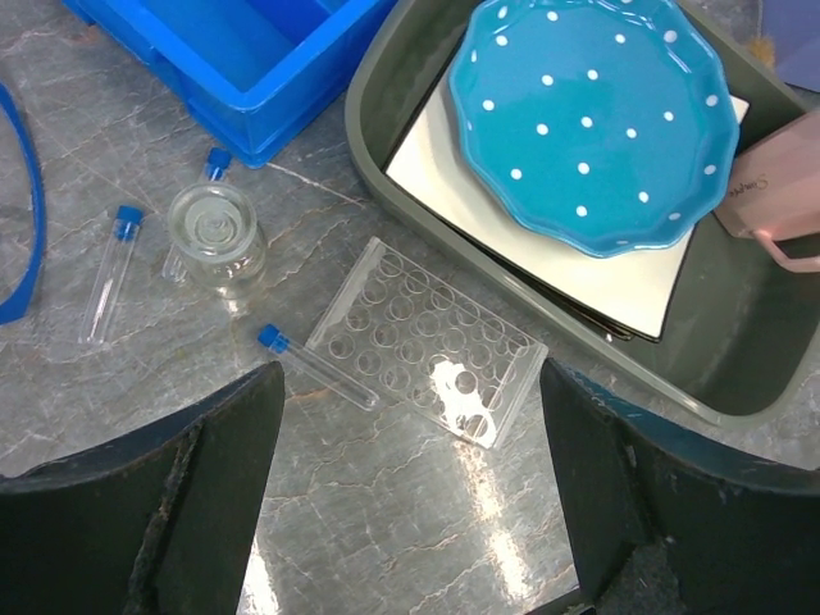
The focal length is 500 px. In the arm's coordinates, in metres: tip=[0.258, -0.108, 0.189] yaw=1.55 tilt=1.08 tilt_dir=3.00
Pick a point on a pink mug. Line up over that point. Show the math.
Pink mug: at (770, 205)
Spot straight below the gripper: (352, 390)
Error right in the image ≈ 0.286 m
Error up in the image ≈ 0.127 m
Image right, in the arm's axes = (cos(yaw), sin(yaw)) = (cos(1.55), sin(1.55)) = (0.021, 1.000)
Image up, in the arm's axes = (-sin(yaw), cos(yaw)) = (-1.000, 0.021)
Move = error right × image right + error up × image up = 0.286 × (0.021, 1.000) + 0.127 × (-1.000, 0.021) = (-0.121, 0.289) m
Target = tip + move = (0.258, -0.108) + (-0.121, 0.289) = (0.137, 0.181) m
Length of the move = √((-0.121)² + 0.289²) = 0.313 m
Lined up to begin with (within 0.02 m)? 0.313 ≥ 0.02, so no
